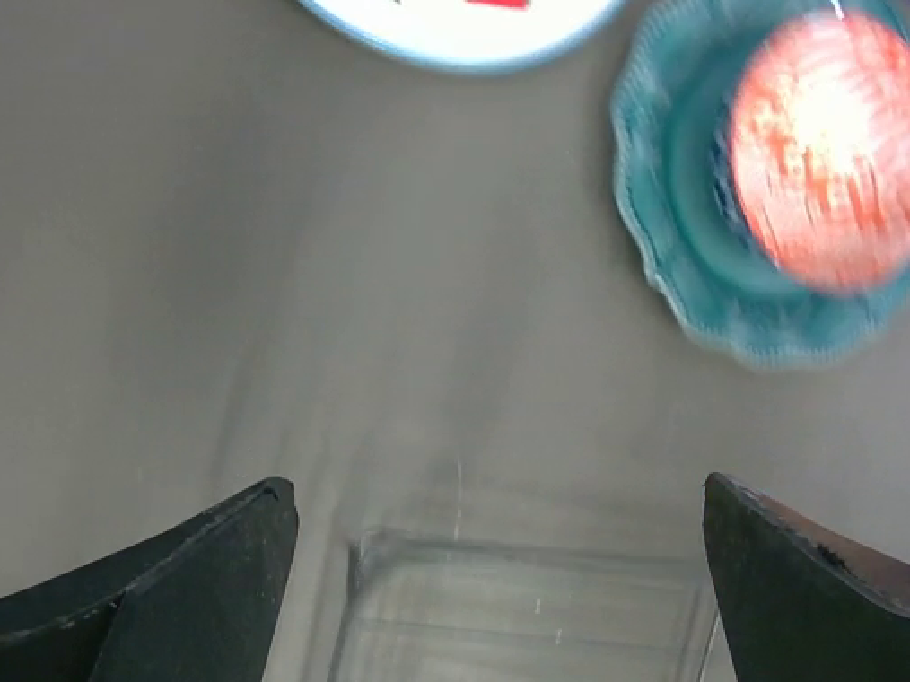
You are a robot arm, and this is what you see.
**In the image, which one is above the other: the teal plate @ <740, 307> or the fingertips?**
the teal plate @ <740, 307>

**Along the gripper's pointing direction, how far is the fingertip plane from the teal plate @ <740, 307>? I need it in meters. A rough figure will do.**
approximately 0.19 m

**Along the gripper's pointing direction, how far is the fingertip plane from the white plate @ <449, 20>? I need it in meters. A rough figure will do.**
approximately 0.25 m

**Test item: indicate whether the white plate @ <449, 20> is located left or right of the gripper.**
left

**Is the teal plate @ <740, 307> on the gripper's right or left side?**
right

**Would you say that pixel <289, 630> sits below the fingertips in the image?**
yes

